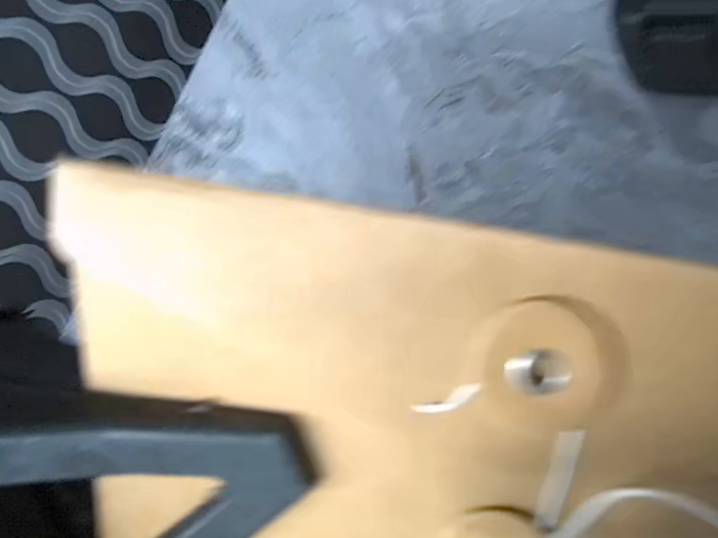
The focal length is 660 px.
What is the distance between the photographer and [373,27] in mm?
509

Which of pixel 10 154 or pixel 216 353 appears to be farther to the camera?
pixel 10 154

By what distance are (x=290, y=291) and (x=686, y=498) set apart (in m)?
0.076

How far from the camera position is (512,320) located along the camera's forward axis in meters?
0.103

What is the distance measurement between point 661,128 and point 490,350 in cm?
29.1

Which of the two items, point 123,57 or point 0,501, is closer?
point 0,501

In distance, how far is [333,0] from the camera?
549mm

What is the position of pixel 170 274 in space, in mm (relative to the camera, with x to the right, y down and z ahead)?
(-30, 1, 113)

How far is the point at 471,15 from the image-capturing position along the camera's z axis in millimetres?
455

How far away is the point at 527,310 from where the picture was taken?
0.333 feet

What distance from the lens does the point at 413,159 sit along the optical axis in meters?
0.441

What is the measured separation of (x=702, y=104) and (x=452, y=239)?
29.9 centimetres

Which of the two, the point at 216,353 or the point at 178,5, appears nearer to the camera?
the point at 216,353

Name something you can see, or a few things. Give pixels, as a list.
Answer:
- string (636, 497)

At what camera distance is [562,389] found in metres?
0.106

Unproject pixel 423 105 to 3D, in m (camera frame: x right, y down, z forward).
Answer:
(0.047, -0.104, 0.453)

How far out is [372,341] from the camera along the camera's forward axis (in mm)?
110
